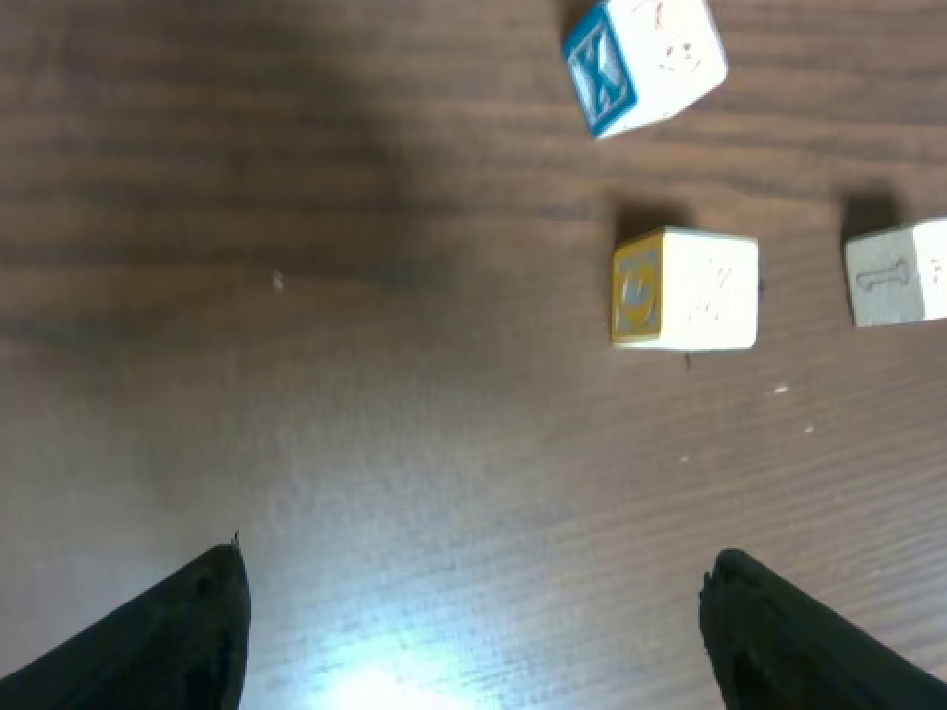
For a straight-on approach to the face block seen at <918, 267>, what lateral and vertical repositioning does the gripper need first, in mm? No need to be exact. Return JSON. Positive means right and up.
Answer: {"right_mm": 139, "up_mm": 9}
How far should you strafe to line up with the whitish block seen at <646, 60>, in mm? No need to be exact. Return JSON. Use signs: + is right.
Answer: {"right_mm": 47}
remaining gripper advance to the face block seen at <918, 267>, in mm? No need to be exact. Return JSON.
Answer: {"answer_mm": 122}
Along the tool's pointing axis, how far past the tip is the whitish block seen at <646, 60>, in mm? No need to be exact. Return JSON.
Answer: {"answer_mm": 123}
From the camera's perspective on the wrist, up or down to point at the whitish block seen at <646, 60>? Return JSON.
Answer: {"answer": "up"}
